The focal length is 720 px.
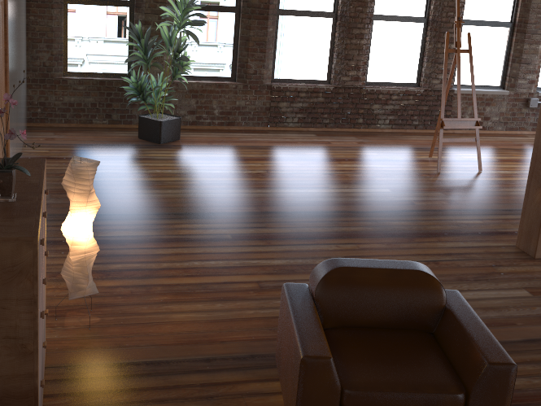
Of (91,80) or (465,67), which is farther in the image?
(465,67)

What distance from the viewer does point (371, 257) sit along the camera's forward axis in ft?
20.4

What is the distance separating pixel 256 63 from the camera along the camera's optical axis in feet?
33.5

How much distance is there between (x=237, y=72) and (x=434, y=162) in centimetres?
302

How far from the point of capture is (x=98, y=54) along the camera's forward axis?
9.75 meters

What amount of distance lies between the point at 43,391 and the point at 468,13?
9174 mm

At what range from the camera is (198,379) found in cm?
423

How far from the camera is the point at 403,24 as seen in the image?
425 inches

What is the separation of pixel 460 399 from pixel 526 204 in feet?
11.2

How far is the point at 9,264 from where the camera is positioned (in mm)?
2907

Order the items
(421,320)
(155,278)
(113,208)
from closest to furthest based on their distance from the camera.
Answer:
(421,320), (155,278), (113,208)

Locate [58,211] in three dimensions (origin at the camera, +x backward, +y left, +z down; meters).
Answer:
(-6.62, 1.96, 0.08)

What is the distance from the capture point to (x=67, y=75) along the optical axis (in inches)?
382

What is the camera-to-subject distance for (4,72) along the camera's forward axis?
6148 millimetres

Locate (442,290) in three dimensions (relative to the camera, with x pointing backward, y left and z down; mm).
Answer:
(-4125, -957, 483)

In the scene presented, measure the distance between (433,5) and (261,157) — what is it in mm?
3862

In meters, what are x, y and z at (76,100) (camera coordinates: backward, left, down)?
(-9.72, 2.66, -1.41)

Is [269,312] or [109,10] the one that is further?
[109,10]

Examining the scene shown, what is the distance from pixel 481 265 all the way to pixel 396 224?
3.40 feet

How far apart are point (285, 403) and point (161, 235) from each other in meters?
2.70

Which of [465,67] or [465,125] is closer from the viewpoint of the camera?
[465,125]

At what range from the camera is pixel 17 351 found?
304cm

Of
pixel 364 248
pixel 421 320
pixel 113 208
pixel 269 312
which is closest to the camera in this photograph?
pixel 421 320
